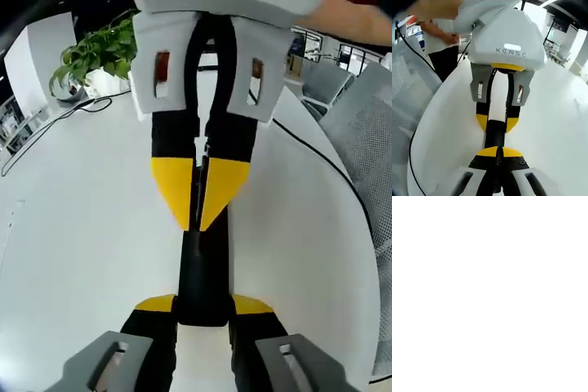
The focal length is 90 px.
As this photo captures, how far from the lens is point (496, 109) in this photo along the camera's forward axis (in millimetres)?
211

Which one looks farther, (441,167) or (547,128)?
(547,128)

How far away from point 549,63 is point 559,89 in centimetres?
31.2

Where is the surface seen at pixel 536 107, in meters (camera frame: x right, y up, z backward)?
(0.135, -0.025, -0.225)

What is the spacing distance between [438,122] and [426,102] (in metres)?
0.100

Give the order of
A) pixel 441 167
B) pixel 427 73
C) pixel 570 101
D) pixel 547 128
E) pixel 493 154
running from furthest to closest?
pixel 570 101 > pixel 427 73 > pixel 547 128 > pixel 441 167 > pixel 493 154

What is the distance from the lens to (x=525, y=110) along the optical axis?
0.707 feet

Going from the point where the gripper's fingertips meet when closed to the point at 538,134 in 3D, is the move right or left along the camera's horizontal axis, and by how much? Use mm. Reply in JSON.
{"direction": "right", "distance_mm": 95}

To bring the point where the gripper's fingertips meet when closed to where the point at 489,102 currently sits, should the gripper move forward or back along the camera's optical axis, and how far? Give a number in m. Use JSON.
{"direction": "forward", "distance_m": 0.020}

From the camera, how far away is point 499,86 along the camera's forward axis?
26.5cm

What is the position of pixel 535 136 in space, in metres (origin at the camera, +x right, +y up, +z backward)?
(0.108, -0.090, -0.170)

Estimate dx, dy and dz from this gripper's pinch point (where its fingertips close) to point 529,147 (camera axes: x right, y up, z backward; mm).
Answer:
(61, -42, -32)

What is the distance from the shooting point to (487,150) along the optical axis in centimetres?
8.7

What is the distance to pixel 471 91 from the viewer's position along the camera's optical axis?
0.439 feet

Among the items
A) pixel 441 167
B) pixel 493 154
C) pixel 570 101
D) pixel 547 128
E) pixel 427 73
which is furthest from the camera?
pixel 570 101

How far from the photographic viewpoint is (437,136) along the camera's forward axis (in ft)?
0.505

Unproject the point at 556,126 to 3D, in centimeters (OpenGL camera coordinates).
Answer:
(19.3, -8.1, -18.6)

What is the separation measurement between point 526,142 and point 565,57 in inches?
125.00

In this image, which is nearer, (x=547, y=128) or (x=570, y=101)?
(x=547, y=128)

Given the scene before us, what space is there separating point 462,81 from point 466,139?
0.181 metres

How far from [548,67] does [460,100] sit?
0.541 meters

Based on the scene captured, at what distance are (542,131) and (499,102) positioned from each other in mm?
139

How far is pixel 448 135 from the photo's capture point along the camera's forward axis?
16.0 centimetres

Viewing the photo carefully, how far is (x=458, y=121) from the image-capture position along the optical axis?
0.183m

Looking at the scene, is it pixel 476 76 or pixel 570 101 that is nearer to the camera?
pixel 476 76

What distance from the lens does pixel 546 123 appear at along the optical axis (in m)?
0.193

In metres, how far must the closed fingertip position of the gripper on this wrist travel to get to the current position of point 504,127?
0.045
